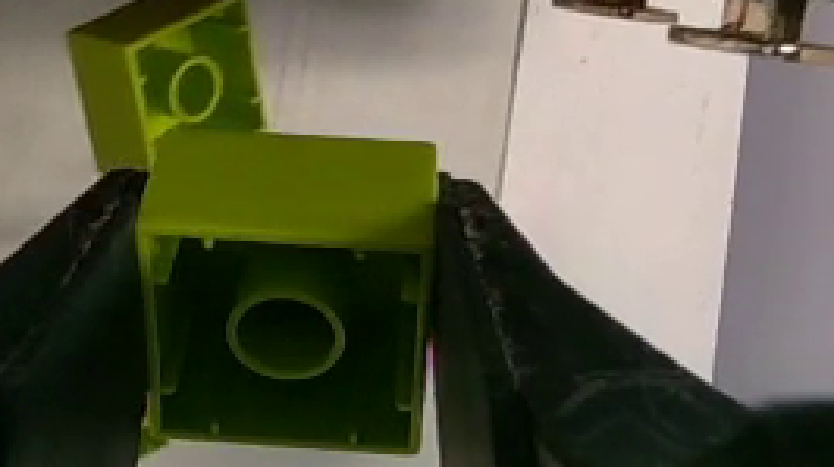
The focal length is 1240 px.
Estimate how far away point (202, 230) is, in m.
0.13
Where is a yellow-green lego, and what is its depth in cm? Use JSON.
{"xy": [286, 249], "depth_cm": 13.8}
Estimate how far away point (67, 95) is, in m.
0.36
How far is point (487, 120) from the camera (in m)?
0.53
